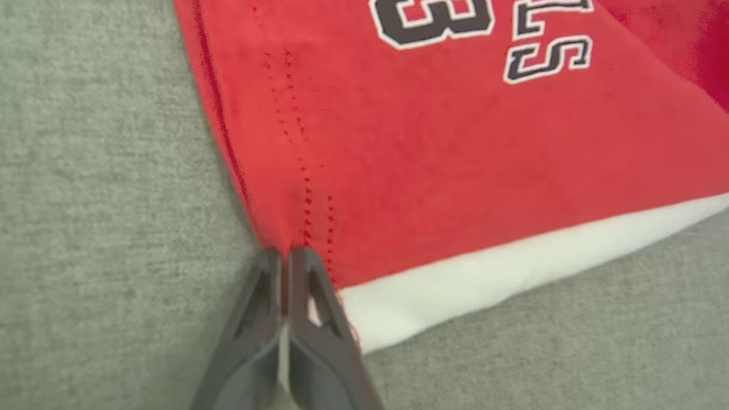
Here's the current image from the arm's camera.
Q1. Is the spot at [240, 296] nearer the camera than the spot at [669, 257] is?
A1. Yes.

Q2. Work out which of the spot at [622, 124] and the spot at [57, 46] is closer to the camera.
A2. spot at [57, 46]

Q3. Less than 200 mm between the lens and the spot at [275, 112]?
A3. Yes.

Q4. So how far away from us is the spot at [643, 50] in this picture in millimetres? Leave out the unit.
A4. 148

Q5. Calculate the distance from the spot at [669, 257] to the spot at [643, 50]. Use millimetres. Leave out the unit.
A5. 63

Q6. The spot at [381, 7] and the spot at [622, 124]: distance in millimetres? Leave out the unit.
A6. 72

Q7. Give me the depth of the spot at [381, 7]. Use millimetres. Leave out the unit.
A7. 113

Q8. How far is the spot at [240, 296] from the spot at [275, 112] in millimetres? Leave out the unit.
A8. 38

